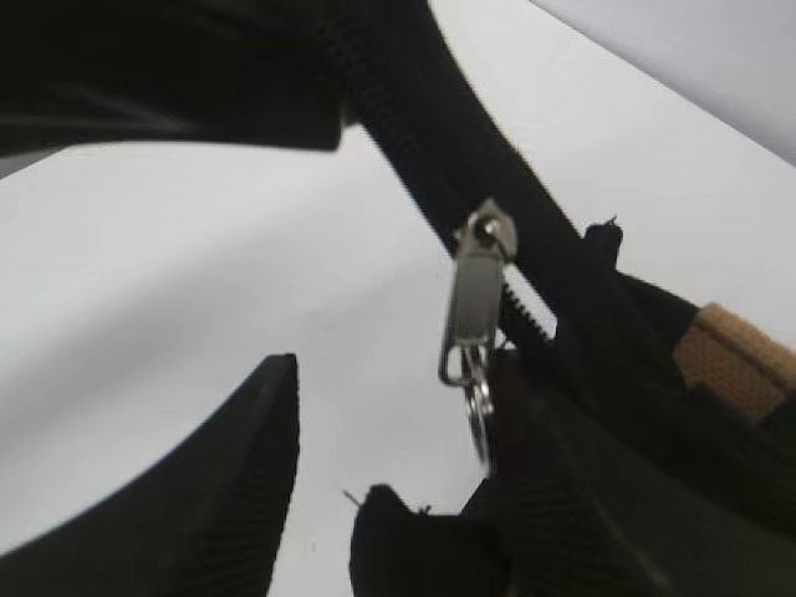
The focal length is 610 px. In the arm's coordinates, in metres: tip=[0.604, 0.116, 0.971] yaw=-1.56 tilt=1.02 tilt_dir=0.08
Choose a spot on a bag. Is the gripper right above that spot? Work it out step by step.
Bag: at (634, 435)
Where the gripper would land: (435, 572)
Offset right in the image ≈ 0.052 m
Offset up in the image ≈ -0.001 m
Image right, in the arm's axes = (cos(yaw), sin(yaw)) = (cos(-1.56), sin(-1.56)) = (0.011, -1.000)
Image up, in the arm's axes = (-sin(yaw), cos(yaw)) = (1.000, 0.011)
Move = offset right × image right + offset up × image up = 0.052 × (0.011, -1.000) + (-0.001) × (1.000, 0.011) = (0.000, -0.052) m
Goal = tip + move = (0.604, 0.116) + (0.000, -0.052) = (0.604, 0.064) m
Distance to move = √(0.000² + (-0.052)²) = 0.052 m
Lined up (within 0.02 m)? 0.052 ≥ 0.02, so no
